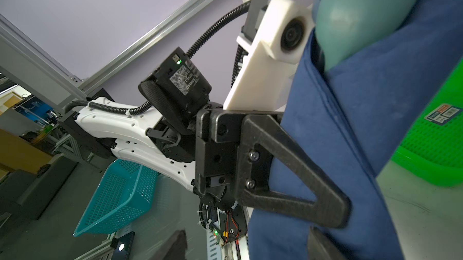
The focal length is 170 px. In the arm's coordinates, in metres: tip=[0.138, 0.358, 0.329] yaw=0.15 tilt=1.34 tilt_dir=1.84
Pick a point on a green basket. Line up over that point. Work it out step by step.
Green basket: at (446, 153)
Spot straight below the gripper: (268, 258)
Gap right in the picture: about 0.283 m
Gap up in the picture: about 0.186 m
Picture right, in the arm's axes = (cos(yaw), sin(yaw)) = (cos(0.15), sin(0.15)) = (0.989, 0.149)
Picture up, in the arm's axes = (-sin(yaw), cos(yaw)) = (-0.149, 0.989)
Move = gap right * picture right + gap up * picture up = 0.283 * (0.989, 0.149) + 0.186 * (-0.149, 0.989) = (0.252, 0.226) m
Goal = tip + move = (0.138, 0.358) + (0.252, 0.226) = (0.390, 0.584) m
Length of the move = sqrt(0.252^2 + 0.226^2) = 0.338 m
Lined up to begin with (within 0.02 m)? 0.338 >= 0.02, so no
